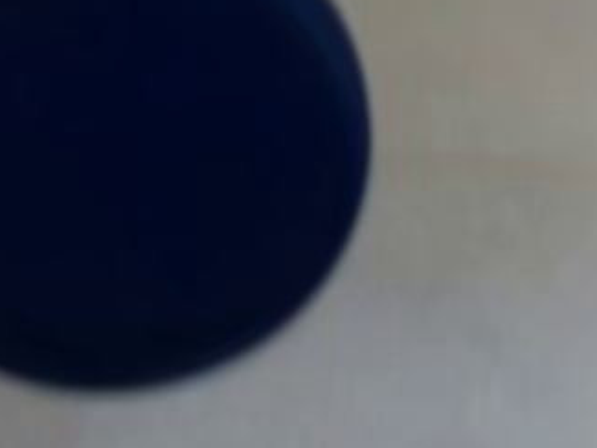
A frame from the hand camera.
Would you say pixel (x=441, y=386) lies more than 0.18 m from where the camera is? yes
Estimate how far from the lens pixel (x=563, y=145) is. Pixel (x=563, y=145) sits 0.313 m from the camera.
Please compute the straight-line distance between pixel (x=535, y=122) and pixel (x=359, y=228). The vector from pixel (x=535, y=122) to pixel (x=359, y=228) has a length of 0.057 m.
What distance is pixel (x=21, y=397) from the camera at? The camera is separated from pixel (x=21, y=397) by 0.318 m.
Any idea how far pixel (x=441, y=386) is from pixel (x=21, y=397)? Measured in 3D, the distance from pixel (x=441, y=386) to pixel (x=21, y=397) is 0.121 m.
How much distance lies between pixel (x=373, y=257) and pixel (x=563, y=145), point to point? From pixel (x=373, y=257) to pixel (x=563, y=145) it is 0.062 m.
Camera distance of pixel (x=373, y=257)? Seen from the camera, pixel (x=373, y=257) lies at a depth of 0.318 m.
